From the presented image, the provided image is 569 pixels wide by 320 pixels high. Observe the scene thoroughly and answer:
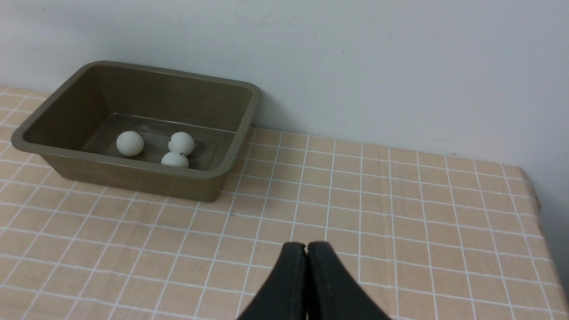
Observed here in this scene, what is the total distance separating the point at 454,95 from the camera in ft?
2.030

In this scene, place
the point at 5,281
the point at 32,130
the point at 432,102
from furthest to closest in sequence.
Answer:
the point at 432,102, the point at 32,130, the point at 5,281

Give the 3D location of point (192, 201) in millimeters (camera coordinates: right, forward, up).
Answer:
(-149, 596, -51)

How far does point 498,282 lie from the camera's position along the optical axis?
0.528 meters

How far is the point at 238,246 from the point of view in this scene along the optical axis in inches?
21.46

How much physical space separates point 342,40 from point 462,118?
0.765 feet

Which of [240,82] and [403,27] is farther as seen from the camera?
[240,82]

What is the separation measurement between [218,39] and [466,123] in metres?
0.414

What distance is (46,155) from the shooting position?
1.734 feet

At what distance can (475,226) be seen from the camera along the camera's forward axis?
1.943ft

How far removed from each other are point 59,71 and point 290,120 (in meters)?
0.423

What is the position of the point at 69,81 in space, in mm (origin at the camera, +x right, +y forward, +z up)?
(-348, 630, 134)

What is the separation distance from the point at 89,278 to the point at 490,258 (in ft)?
1.718

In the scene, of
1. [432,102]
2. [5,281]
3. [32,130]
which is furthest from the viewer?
[432,102]

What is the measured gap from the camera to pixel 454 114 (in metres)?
0.642

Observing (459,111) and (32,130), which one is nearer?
(32,130)

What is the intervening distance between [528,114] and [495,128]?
0.160 feet

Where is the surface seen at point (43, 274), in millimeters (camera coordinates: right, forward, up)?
(-309, 502, -134)

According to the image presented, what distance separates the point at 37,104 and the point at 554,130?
88.2 centimetres

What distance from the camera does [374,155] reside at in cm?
69.0

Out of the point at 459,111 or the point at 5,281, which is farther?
the point at 459,111

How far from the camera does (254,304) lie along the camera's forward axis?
0.269 feet

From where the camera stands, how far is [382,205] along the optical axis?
24.07 inches
